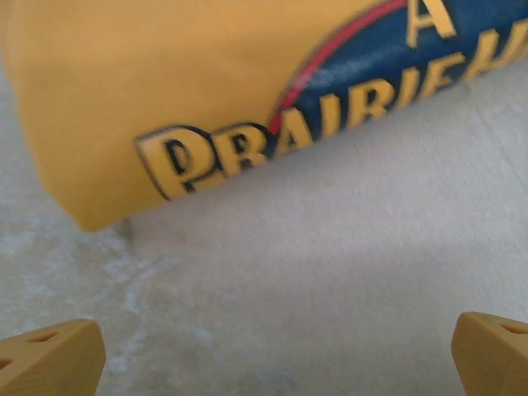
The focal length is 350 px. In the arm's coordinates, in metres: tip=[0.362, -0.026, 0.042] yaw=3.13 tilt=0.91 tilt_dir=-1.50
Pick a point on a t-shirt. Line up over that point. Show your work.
T-shirt: pixel (212, 79)
Going straight down, the gripper lands at: (281, 339)
Offset right in the picture: about -0.018 m
Offset up in the picture: about 0.072 m
Picture right, in the arm's axes = (cos(yaw), sin(yaw)) = (cos(3.13), sin(3.13)) = (-1.000, 0.012)
Picture up, in the arm's axes = (-sin(yaw), cos(yaw)) = (-0.012, -1.000)
Move = offset right * picture right + offset up * picture up = -0.018 * (-1.000, 0.012) + 0.072 * (-0.012, -1.000) = (0.017, -0.072) m
Goal = tip + move = (0.362, -0.026) + (0.017, -0.072) = (0.379, -0.098) m
Length of the move = sqrt(0.017^2 + (-0.072)^2) = 0.074 m
Lined up already (within 0.02 m)? 0.074 >= 0.02, so no
